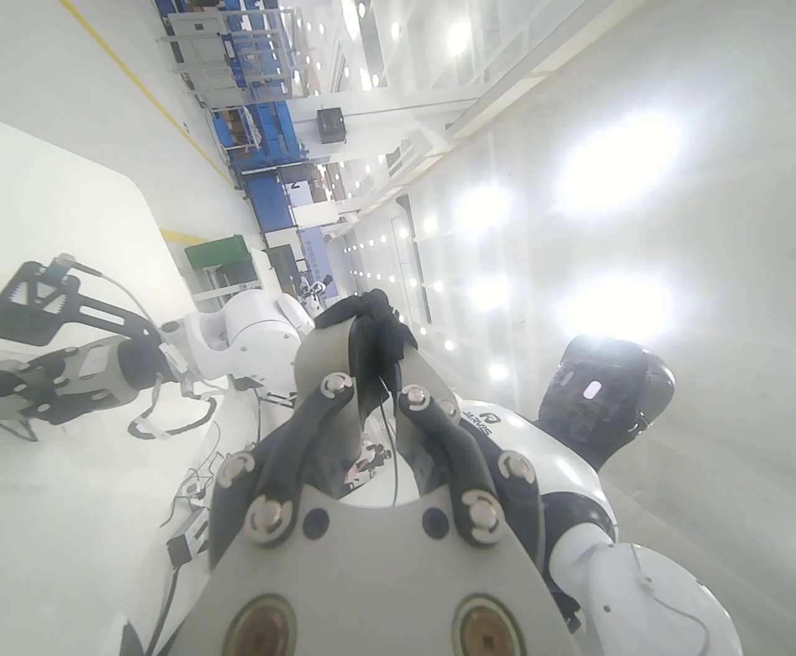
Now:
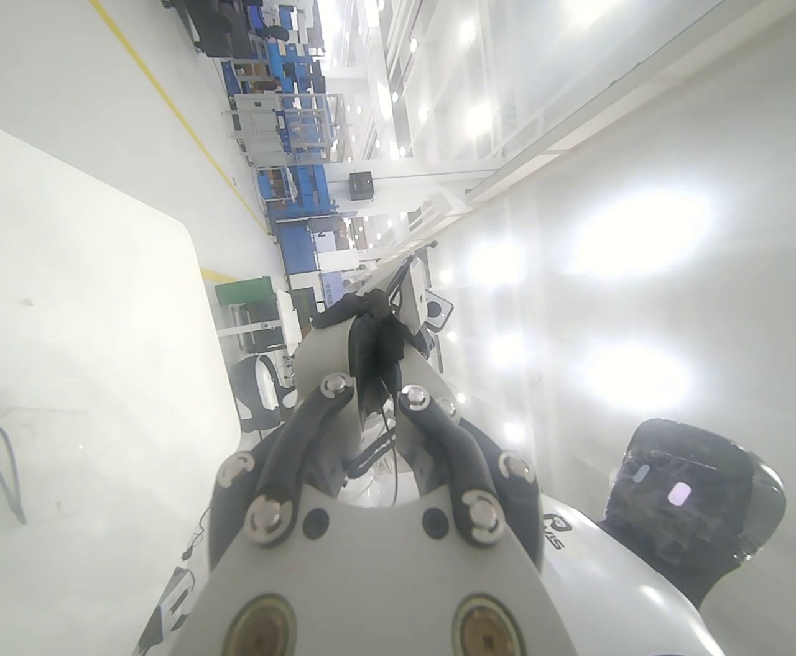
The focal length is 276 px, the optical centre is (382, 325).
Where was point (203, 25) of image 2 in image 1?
out of view
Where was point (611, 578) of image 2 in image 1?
[523, 451]
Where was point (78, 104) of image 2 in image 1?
out of view
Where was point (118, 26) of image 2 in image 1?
out of view
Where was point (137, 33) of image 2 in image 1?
out of view
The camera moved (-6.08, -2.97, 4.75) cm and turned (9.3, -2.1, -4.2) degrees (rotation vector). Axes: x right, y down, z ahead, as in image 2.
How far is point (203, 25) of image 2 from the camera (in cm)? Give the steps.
In image 1: out of view, so can't triangulate
Depth by eye: about 299.2 cm
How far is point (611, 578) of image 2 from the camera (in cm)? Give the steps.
In image 1: (523, 451)
Lens distortion: small
Without the rotation = (523, 451) rotated by (-9.3, 2.1, 4.2) degrees = (538, 526)
Parallax in x = 538 - 611 = -73 px
Pixels from centre = 538 - 382 = 156 px
Depth = (focal length * move right - pixels from centre * move ahead) / parallax = (276 * (-6.08) - 156 * 4.75) / (-73) = (-1678.08 - 741) / (-73) = -2419.08 / (-73) = 33.1 cm
